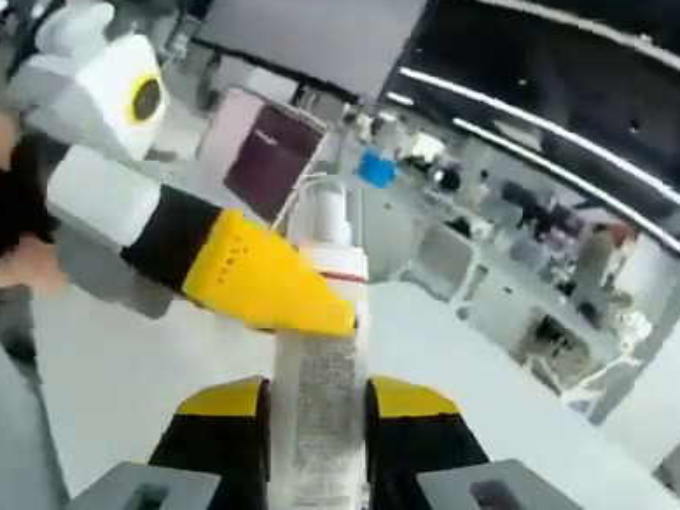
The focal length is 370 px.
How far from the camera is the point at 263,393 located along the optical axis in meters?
0.102

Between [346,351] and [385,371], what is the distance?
673mm

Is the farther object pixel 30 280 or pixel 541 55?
pixel 541 55

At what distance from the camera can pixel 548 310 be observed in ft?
7.256

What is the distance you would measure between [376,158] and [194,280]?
3.270 metres

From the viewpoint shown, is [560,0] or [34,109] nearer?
[34,109]

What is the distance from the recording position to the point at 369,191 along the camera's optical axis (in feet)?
9.926

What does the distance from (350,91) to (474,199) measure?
15.269 feet

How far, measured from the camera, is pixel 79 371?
1.229ft

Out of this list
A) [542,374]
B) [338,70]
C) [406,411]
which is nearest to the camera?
[406,411]

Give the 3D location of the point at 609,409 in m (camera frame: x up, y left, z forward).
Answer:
(-1.208, -2.004, 2.049)

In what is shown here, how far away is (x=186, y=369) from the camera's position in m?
0.492

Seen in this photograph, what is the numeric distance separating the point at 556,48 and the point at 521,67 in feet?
2.110

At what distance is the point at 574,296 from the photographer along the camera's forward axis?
3.047 meters

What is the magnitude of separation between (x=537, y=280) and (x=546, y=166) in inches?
84.18

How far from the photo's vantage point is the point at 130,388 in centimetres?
40.4

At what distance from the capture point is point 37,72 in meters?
0.100

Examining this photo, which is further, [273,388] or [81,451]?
[81,451]

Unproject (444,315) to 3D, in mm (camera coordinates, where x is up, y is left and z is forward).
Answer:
(-207, -352, 1205)

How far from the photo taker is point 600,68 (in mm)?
2457

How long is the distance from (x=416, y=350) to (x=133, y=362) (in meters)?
0.658

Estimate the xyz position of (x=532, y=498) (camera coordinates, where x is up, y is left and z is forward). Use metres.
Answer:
(-0.046, -0.036, 0.051)

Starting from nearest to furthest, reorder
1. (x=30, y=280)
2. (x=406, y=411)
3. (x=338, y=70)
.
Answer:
(x=406, y=411) < (x=30, y=280) < (x=338, y=70)
